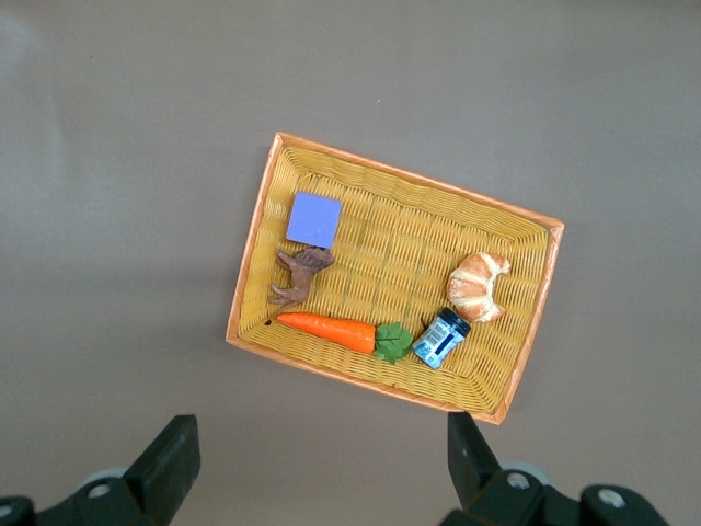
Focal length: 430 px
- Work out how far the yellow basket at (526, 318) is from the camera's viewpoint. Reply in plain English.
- 557 millimeters, roughly.
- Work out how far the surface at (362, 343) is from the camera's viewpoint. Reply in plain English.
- 574 millimeters or so.
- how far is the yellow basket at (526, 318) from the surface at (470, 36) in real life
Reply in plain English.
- Looks like 388 millimeters.
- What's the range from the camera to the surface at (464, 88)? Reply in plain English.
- It's roughly 581 millimeters from the lens.
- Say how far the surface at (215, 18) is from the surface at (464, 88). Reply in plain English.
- Close to 354 millimeters.
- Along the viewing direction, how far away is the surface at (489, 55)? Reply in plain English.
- The surface at (489, 55) sits about 577 millimeters away.
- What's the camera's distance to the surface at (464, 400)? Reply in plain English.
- It's about 571 millimeters away.
